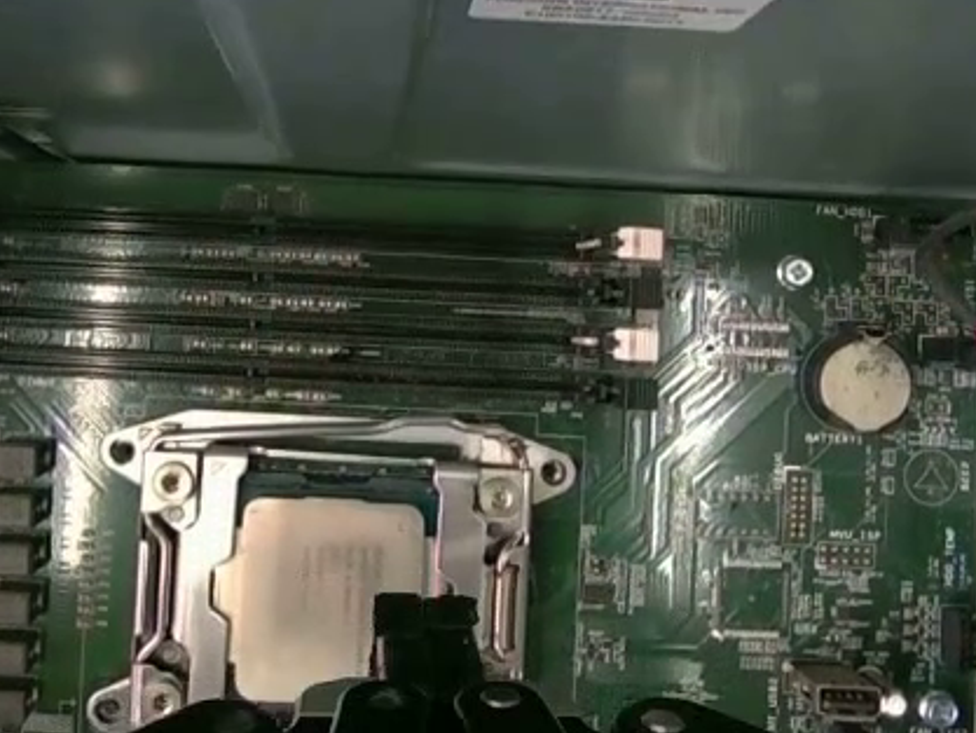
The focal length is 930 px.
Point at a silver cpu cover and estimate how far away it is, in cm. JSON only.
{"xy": [279, 516], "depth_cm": 19.4}
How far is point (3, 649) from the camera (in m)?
0.194
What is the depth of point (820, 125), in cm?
14.5
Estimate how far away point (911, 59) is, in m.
0.112
